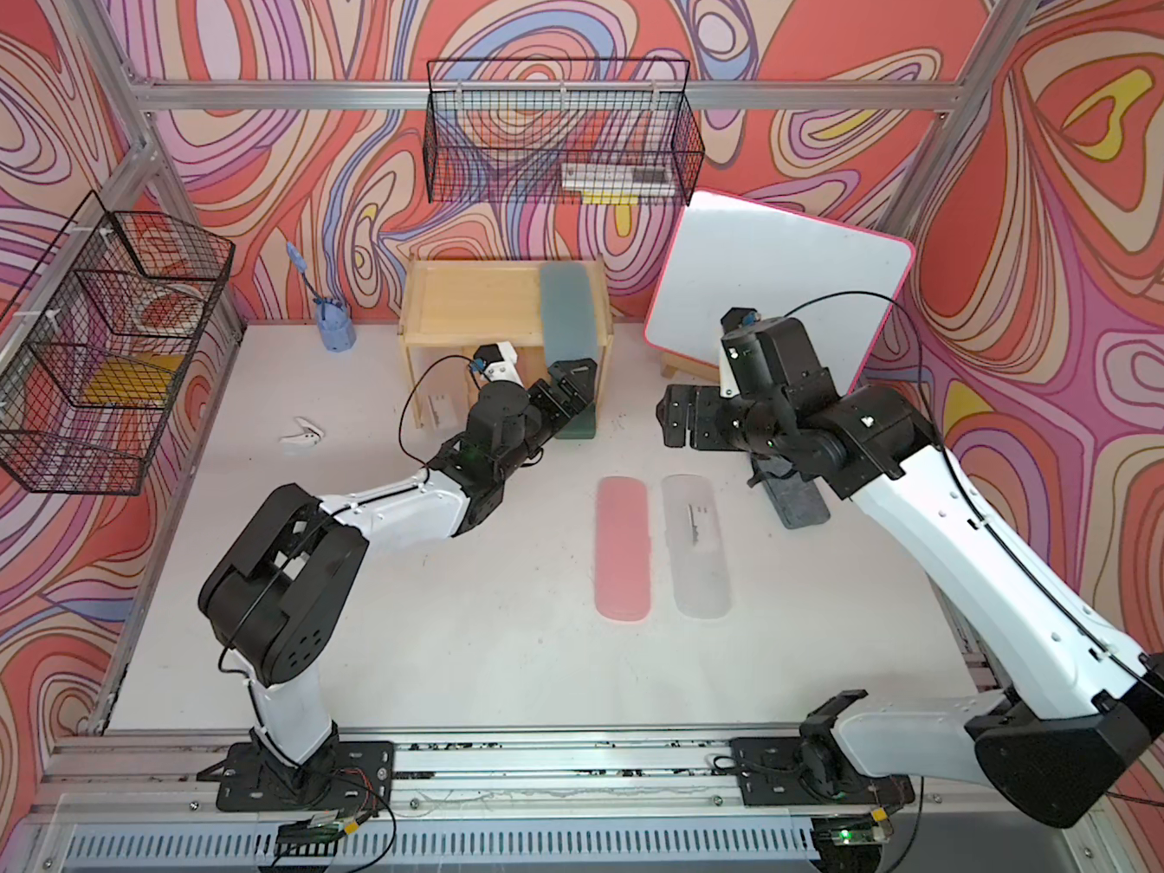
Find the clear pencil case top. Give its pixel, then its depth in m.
(698, 559), 0.924 m
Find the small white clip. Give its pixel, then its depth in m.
(310, 435), 1.044 m
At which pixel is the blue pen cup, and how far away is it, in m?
(336, 319), 1.130 m
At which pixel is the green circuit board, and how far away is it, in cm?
(319, 833), 71.4 cm
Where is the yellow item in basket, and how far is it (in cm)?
(135, 382), 73.2 cm
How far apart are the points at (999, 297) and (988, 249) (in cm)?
7.2
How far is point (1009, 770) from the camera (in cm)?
43.9
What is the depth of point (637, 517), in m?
0.964
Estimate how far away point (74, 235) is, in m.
0.802
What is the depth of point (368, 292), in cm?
121.6
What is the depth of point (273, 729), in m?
0.581
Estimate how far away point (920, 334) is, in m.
1.029
